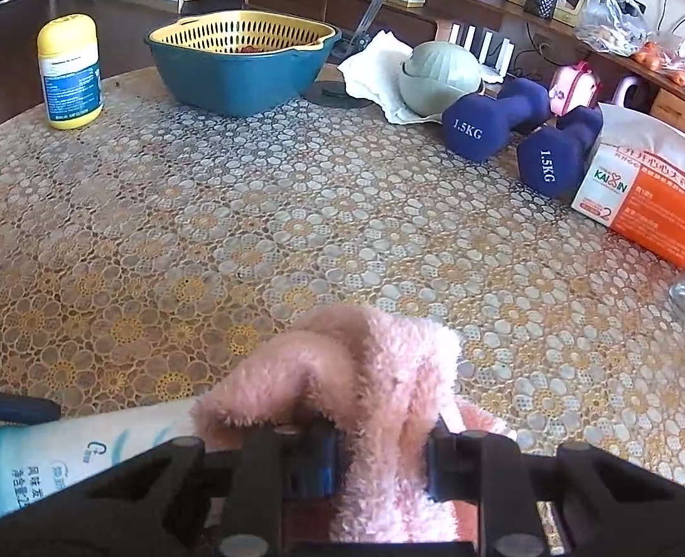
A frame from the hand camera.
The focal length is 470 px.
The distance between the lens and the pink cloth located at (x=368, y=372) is 12 centimetres.
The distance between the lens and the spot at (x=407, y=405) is 11 centimetres.
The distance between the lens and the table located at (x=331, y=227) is 33 centimetres.
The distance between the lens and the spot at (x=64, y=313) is 24 centimetres.
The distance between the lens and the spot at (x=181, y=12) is 257 centimetres.
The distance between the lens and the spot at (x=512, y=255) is 33 centimetres.
